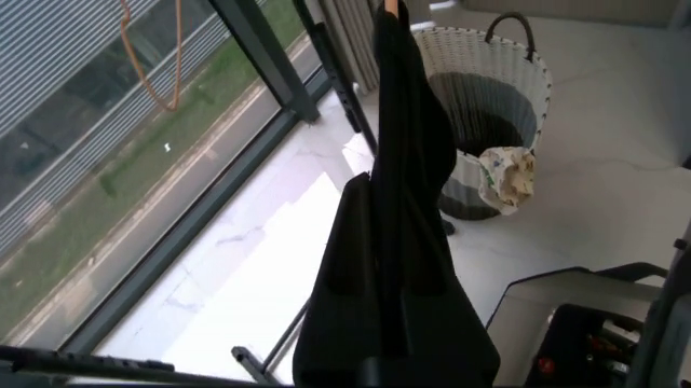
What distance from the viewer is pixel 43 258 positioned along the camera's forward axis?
3.925 feet

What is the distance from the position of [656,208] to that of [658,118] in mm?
342

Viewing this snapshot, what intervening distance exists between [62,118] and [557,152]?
1.592 meters

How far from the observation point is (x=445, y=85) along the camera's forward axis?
1.147 metres

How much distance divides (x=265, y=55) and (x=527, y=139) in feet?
3.222

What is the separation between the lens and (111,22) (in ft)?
3.497

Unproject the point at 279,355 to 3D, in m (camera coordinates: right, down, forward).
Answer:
(-0.197, 0.504, 1.134)

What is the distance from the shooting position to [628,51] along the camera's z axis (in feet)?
4.248

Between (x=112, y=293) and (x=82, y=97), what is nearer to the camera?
(x=82, y=97)

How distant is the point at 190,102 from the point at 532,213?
4.155 ft

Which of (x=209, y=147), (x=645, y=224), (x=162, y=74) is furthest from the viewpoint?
(x=209, y=147)

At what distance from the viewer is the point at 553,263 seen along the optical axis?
3.347 feet

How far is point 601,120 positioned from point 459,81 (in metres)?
0.536

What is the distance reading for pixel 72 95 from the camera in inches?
42.21

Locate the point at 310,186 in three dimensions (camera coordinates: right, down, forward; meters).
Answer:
(-0.122, -0.045, 1.434)

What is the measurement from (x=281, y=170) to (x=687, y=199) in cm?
135.9

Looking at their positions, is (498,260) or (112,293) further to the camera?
(112,293)

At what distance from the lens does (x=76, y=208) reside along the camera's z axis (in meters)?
1.205

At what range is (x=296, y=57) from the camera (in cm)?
158.3

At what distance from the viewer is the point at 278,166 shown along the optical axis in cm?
154.8

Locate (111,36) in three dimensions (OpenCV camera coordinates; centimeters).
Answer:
(-70.3, -50.1, 108.0)

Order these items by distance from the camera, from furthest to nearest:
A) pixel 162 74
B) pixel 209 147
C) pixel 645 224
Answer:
pixel 209 147 > pixel 162 74 > pixel 645 224
